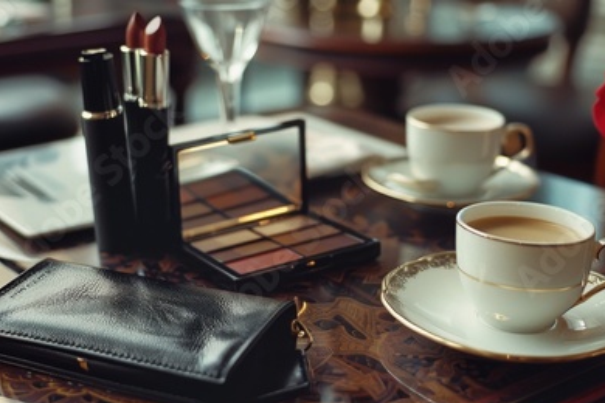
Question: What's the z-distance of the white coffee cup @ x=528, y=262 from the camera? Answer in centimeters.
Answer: 73.7 centimeters

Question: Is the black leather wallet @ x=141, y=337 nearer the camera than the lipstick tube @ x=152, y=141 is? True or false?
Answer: true

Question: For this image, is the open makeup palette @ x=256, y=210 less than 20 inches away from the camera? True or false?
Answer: false

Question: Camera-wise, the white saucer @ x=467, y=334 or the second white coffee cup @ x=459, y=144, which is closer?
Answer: the white saucer

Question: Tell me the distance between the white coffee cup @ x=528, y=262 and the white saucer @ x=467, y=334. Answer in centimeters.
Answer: 5.5 centimeters

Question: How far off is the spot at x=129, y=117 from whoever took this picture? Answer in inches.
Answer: 33.9 inches

